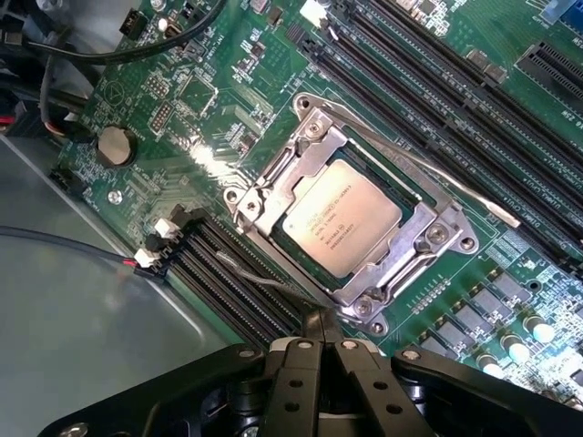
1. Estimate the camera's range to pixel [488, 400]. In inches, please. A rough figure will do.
3 in
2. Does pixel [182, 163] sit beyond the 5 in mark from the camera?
yep
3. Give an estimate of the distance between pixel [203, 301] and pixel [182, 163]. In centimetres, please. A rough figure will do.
7 cm
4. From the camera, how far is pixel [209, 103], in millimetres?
175 mm
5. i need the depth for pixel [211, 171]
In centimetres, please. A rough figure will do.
18 cm
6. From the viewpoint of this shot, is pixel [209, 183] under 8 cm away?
nope
